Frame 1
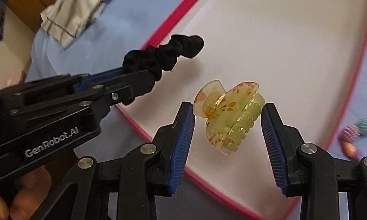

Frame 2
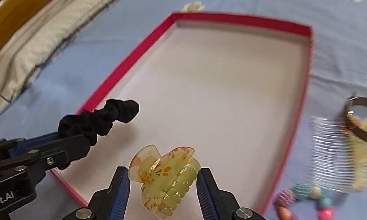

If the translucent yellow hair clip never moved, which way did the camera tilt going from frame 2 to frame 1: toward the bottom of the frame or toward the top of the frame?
Toward the bottom of the frame.
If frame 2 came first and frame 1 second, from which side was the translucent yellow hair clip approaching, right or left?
Left.
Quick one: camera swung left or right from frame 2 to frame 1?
Left.
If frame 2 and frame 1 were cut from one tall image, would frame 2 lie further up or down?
Up.
